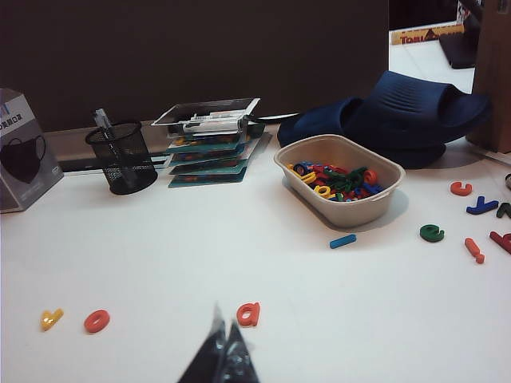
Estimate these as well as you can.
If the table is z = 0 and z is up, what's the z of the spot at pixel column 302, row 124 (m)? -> Roughly 0.047m.
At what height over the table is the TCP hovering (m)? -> Roughly 0.203m.
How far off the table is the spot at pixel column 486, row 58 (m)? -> Roughly 0.123m.
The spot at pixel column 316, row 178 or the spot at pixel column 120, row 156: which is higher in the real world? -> The spot at pixel column 120, row 156.
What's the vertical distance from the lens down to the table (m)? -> Roughly 0.282m.
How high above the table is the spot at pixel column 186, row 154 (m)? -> Roughly 0.032m.
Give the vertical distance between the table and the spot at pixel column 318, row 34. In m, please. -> Roughly 0.161m.
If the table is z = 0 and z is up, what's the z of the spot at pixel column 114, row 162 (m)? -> Roughly 0.055m.
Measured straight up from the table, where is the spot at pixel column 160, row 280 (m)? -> Roughly 0.000m.
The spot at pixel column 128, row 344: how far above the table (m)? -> Roughly 0.000m.
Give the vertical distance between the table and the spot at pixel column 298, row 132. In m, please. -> Roughly 0.038m.
